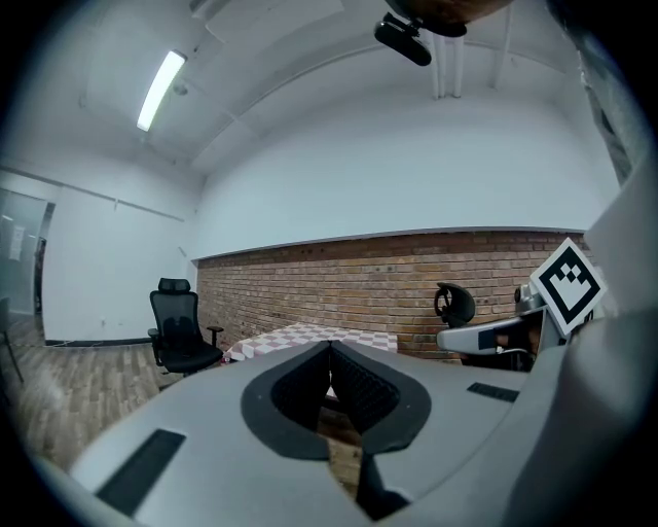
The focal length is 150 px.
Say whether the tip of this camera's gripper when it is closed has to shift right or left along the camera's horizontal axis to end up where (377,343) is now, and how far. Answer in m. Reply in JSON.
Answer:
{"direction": "right", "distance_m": 0.278}

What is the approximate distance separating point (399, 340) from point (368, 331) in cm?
22.3

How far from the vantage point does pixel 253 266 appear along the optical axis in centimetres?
164.5

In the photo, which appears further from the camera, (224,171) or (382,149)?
(224,171)

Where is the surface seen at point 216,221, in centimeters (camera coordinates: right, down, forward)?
(-162.5, -61.7, 192.8)

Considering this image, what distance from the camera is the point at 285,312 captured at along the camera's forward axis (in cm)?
137.8

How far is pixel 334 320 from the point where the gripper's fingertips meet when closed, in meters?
1.131

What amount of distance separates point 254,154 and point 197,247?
5.635ft

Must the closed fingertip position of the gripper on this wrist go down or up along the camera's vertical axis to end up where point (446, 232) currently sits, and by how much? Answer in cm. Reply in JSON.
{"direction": "up", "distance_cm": 26.4}

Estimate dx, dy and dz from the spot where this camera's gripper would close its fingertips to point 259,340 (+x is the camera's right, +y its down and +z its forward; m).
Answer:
(-0.413, 0.393, 0.707)

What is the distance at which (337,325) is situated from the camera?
1.155 m

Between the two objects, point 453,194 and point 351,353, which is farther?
point 453,194

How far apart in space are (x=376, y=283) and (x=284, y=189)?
1.204 metres

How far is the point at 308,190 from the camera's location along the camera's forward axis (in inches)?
49.89

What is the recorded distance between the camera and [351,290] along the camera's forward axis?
115.2 cm

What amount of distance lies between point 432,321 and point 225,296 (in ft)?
7.434

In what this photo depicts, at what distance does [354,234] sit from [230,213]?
1677 mm

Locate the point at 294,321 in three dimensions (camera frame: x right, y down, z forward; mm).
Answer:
(-303, 512, 1321)

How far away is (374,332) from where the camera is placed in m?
1.015

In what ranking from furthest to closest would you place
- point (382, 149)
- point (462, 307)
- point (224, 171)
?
point (224, 171), point (382, 149), point (462, 307)

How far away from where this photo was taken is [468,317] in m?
0.472

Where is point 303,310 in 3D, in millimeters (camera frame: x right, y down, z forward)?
(-213, 397, 1299)

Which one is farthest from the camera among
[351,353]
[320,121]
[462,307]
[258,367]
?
[320,121]

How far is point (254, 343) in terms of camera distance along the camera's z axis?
0.764 metres

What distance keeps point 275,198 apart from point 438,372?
1662 mm

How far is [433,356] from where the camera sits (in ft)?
2.759

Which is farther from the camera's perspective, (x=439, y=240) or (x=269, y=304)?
(x=269, y=304)
